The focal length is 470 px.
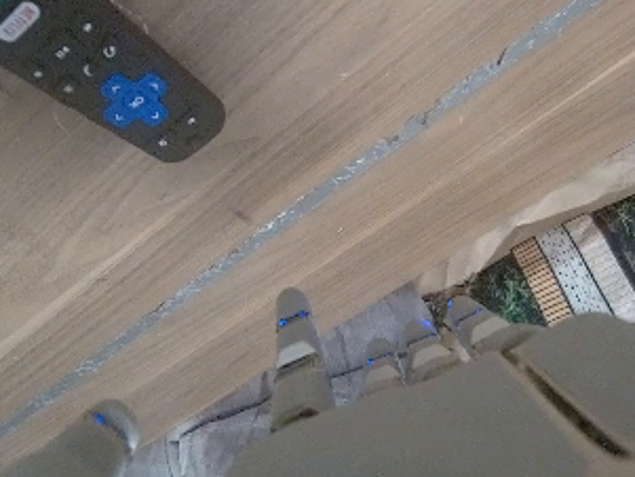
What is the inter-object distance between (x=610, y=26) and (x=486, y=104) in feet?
0.307

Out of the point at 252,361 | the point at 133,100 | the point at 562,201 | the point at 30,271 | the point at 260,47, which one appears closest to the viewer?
the point at 133,100

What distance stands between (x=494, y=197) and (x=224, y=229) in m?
0.278

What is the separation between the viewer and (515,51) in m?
0.301

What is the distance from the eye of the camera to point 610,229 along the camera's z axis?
468 mm

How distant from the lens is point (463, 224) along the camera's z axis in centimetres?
49.1

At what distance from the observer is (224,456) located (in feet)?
2.064

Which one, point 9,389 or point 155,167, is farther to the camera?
point 9,389

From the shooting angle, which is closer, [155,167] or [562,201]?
[155,167]

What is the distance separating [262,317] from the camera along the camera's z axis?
1.584 ft

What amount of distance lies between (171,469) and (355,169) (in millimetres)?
529

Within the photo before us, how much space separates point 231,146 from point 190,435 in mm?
512

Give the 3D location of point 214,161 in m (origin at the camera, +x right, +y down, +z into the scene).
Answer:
(-0.057, -0.039, 0.279)

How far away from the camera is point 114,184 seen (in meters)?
0.264

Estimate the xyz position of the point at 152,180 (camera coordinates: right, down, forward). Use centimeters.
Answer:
(-8.9, -2.8, 27.2)

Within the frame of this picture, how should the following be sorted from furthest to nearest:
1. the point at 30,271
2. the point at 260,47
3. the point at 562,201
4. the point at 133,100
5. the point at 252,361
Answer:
the point at 252,361
the point at 562,201
the point at 30,271
the point at 260,47
the point at 133,100

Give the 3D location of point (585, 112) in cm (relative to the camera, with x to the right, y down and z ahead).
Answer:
(23.3, -9.9, 39.8)

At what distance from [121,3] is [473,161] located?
0.290 meters

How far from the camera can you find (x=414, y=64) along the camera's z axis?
275mm

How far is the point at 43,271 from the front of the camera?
0.984ft

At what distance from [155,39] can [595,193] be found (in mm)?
469

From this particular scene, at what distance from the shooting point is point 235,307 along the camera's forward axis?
1.437ft

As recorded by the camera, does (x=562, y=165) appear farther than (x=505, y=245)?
No
